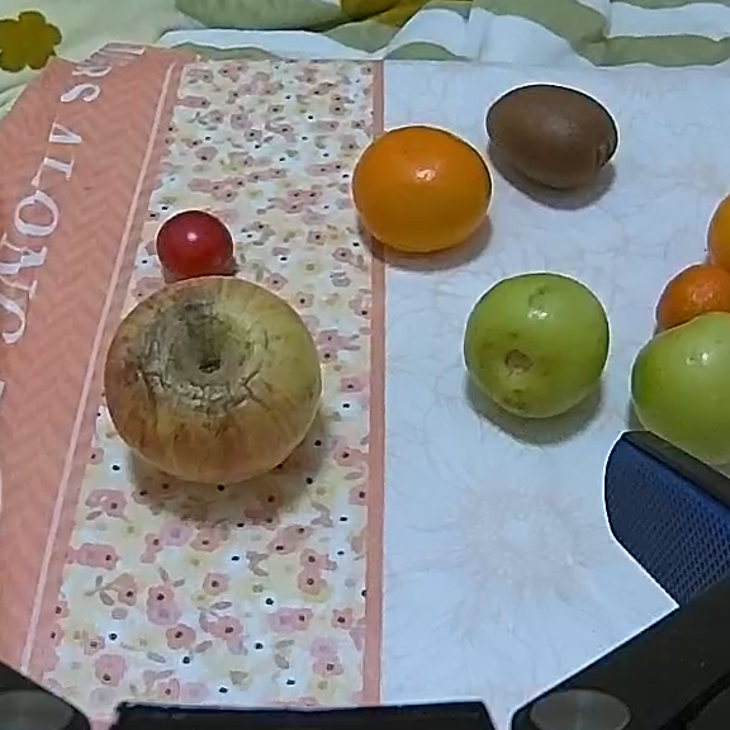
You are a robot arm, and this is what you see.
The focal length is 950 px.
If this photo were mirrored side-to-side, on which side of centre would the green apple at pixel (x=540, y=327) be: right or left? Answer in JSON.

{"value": "left"}

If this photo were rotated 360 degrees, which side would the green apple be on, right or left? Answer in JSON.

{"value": "right"}

